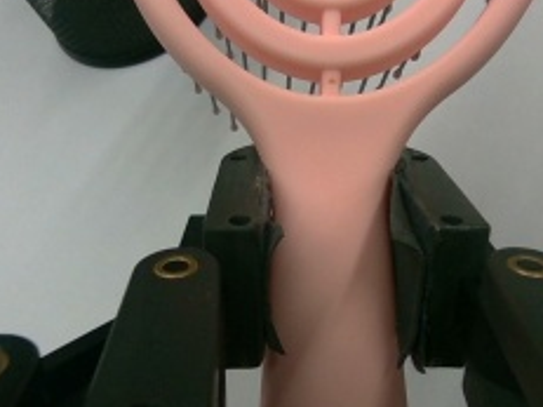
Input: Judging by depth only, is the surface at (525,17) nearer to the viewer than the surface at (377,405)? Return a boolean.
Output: False
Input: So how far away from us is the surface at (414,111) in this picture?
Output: 0.095 meters
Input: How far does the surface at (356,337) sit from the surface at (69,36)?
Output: 0.200 meters
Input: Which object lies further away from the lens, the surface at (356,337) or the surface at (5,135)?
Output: The surface at (5,135)
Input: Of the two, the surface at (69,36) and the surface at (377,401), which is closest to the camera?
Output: The surface at (377,401)
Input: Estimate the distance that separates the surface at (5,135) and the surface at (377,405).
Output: 0.207 meters
